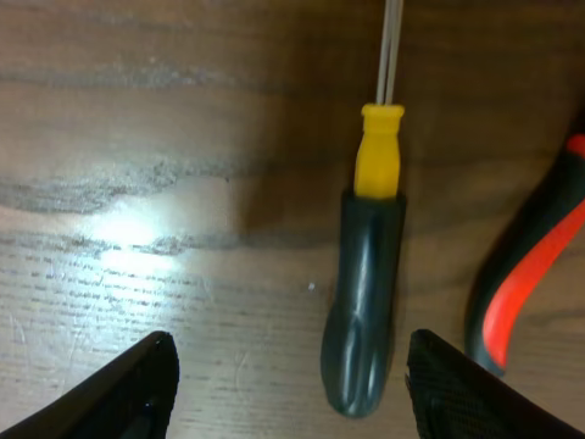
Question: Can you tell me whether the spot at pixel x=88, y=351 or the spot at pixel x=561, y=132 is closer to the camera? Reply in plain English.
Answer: In the comparison between the spot at pixel x=88, y=351 and the spot at pixel x=561, y=132, the closer to the camera is the spot at pixel x=561, y=132.

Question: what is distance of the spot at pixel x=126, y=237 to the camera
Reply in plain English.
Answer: The spot at pixel x=126, y=237 has a depth from the camera of 4.8 inches.

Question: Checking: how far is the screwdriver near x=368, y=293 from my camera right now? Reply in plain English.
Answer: The depth of the screwdriver near x=368, y=293 is 4.5 inches.

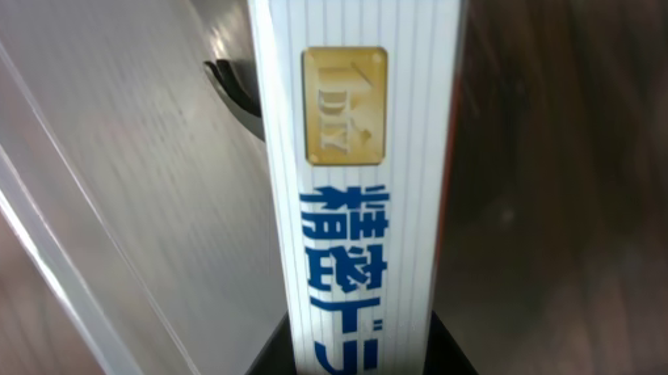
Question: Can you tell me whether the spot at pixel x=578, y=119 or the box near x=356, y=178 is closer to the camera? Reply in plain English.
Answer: In the comparison between the spot at pixel x=578, y=119 and the box near x=356, y=178, the closer to the camera is the box near x=356, y=178.

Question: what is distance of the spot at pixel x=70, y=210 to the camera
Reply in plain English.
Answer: The spot at pixel x=70, y=210 has a depth from the camera of 8.5 inches.

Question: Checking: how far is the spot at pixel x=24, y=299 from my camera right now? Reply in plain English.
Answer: The depth of the spot at pixel x=24, y=299 is 9.4 inches.

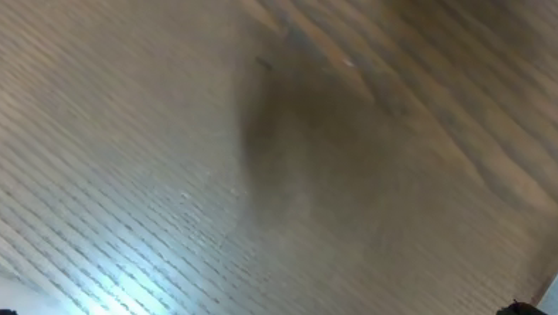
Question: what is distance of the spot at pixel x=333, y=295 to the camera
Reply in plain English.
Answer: The spot at pixel x=333, y=295 has a depth from the camera of 9.6 inches.

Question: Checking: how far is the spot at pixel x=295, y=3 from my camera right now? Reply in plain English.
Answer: The depth of the spot at pixel x=295, y=3 is 9.7 inches.

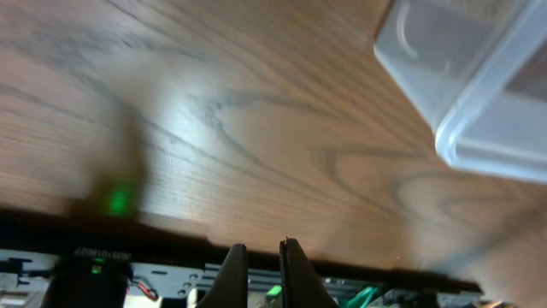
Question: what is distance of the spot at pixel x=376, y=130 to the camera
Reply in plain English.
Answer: The spot at pixel x=376, y=130 has a depth from the camera of 9.5 inches.

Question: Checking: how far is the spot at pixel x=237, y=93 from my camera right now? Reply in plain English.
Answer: The depth of the spot at pixel x=237, y=93 is 7.6 inches.

